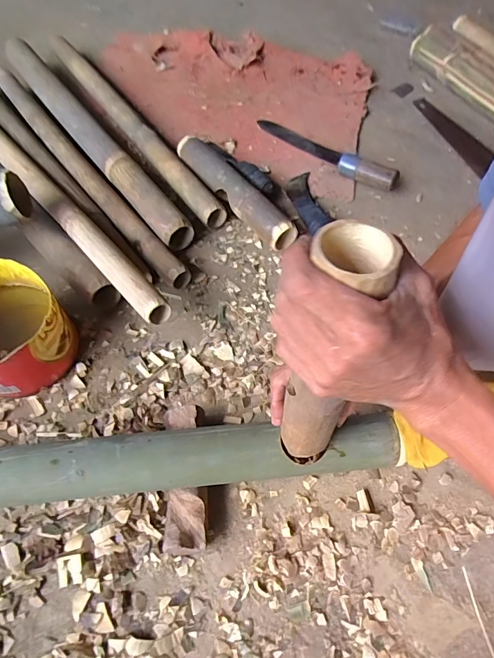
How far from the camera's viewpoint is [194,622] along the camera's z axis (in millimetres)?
385

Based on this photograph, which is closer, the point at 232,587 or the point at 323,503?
the point at 232,587

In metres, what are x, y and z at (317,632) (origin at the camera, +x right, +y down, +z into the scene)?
(0.075, 0.323, 0.376)

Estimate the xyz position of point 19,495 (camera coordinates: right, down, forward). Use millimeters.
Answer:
(-222, 166, 390)

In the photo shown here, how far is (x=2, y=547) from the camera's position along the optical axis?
1.407ft

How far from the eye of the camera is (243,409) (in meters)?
0.52

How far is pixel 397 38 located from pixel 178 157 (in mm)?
623

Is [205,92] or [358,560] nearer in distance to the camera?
[358,560]

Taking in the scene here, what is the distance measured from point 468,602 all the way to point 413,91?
3.059 feet

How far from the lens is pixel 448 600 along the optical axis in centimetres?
38.7

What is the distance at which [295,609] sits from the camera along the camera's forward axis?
0.39 meters

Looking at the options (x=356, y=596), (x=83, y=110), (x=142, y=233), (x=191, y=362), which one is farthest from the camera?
(x=83, y=110)

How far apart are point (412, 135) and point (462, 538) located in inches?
29.17

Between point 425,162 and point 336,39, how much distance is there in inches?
19.90

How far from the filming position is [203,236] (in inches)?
26.76

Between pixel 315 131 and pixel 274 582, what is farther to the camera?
pixel 315 131

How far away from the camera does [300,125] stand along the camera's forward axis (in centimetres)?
80.9

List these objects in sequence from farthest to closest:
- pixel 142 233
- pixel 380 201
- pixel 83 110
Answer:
1. pixel 83 110
2. pixel 380 201
3. pixel 142 233

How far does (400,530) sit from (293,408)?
0.24 metres

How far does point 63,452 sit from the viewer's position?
15.85 inches

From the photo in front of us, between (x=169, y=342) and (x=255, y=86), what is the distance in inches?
24.06

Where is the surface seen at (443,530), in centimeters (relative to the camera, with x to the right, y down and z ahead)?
(23.4, 24.0, 42.2)

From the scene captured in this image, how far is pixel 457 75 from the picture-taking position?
84.7 centimetres
